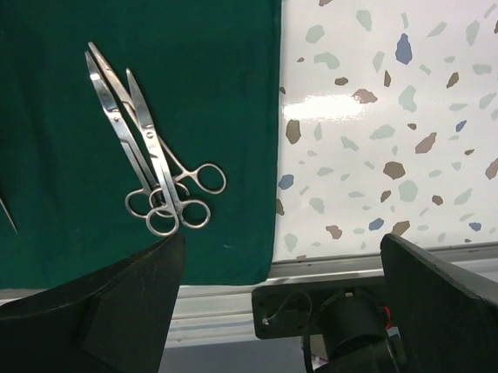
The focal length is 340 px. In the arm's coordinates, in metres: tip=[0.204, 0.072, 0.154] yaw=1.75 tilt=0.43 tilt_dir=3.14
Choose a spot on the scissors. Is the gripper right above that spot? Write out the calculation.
Scissors: at (111, 76)
Spot straight below the gripper: (269, 144)
Offset right in the picture ≈ -0.112 m
Offset up in the picture ≈ 0.053 m
Picture right, in the arm's axes = (cos(yaw), sin(yaw)) = (cos(1.75), sin(1.75)) = (-0.178, 0.984)
Picture up, in the arm's axes = (-sin(yaw), cos(yaw)) = (-0.984, -0.178)
Move = offset right · picture right + offset up · picture up = -0.112 · (-0.178, 0.984) + 0.053 · (-0.984, -0.178) = (-0.032, -0.120) m
Goal = tip + move = (0.204, 0.072) + (-0.032, -0.120) = (0.172, -0.048) m
Length of the move = √((-0.032)² + (-0.120)²) = 0.124 m
Lined up (within 0.02 m)? 0.124 ≥ 0.02, so no
